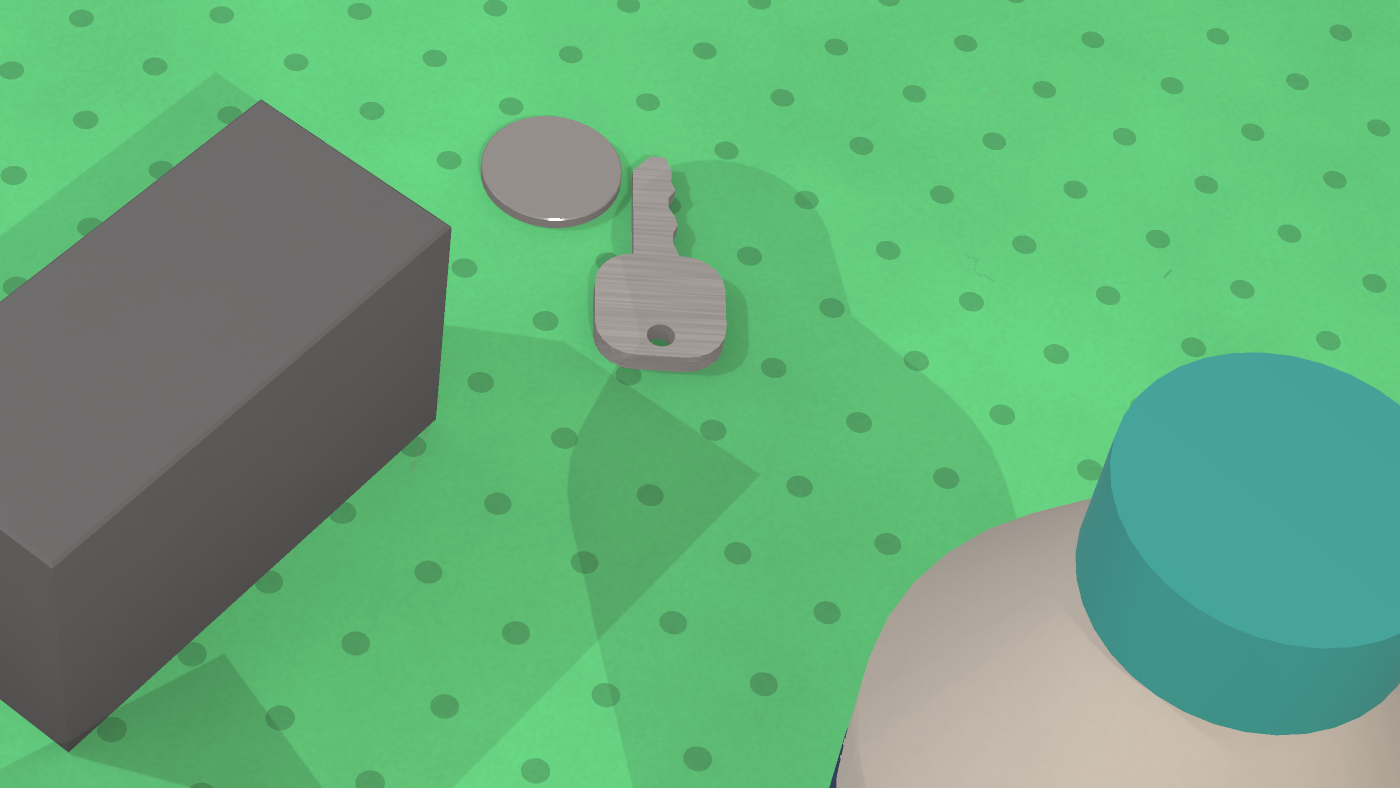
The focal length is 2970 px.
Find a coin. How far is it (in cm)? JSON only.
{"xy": [551, 172], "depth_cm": 43.6}
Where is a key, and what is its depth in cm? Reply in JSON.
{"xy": [657, 289], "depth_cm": 42.3}
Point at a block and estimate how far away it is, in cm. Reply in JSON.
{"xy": [200, 403], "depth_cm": 35.4}
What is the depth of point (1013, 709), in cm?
25.7
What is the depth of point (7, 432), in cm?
34.8
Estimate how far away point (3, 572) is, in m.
0.347
